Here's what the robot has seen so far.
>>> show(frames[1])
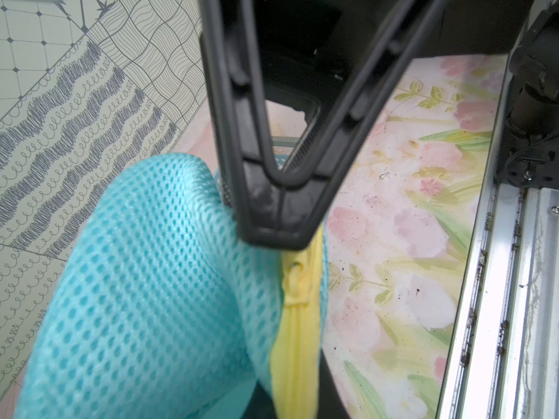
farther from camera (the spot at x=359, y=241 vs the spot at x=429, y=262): spot at x=359, y=241
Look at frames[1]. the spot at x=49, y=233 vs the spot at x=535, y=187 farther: spot at x=49, y=233
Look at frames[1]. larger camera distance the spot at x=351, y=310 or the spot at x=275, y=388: spot at x=351, y=310
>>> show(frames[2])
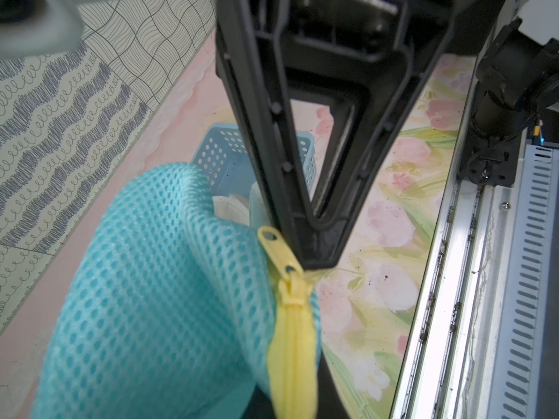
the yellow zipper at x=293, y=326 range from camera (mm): 66
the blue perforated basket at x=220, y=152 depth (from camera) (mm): 483
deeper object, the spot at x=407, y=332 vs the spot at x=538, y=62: spot at x=407, y=332
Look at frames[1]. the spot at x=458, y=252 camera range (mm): 308
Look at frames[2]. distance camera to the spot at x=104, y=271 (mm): 87
